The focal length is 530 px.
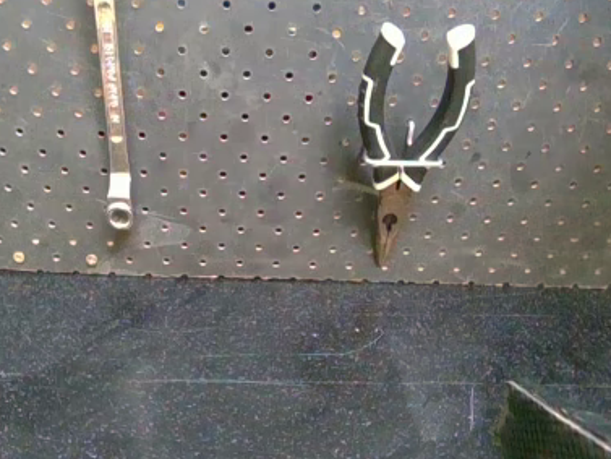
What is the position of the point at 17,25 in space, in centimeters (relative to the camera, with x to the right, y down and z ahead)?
(-16.7, -11.9, 28.3)

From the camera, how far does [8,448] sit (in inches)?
9.42

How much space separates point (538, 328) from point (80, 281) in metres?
0.31

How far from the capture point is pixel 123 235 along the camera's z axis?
1.158 ft

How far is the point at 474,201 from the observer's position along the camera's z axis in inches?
14.60

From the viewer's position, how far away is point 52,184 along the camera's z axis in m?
0.33

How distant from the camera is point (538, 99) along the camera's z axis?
0.34 metres

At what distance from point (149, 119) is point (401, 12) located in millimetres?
161

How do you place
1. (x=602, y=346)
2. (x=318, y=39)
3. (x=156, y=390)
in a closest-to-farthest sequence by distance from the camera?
(x=156, y=390) < (x=318, y=39) < (x=602, y=346)

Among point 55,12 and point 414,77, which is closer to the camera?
point 55,12

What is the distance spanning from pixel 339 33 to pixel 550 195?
181mm

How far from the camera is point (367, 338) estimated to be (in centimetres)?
33.8

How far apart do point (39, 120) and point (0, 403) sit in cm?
16.9

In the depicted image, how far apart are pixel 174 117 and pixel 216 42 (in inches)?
2.06

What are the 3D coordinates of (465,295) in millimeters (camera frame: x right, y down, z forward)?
(111, 47, 389)

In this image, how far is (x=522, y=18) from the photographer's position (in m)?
0.32

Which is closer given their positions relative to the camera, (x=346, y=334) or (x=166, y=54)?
(x=166, y=54)

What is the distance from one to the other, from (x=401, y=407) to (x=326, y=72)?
197mm

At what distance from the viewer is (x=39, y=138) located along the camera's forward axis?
12.38 inches

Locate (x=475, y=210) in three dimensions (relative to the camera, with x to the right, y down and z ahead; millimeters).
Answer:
(113, -13, 374)

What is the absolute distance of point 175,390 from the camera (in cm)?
28.4

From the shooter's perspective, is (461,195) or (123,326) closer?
(123,326)

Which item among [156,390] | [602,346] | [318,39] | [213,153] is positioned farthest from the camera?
[602,346]
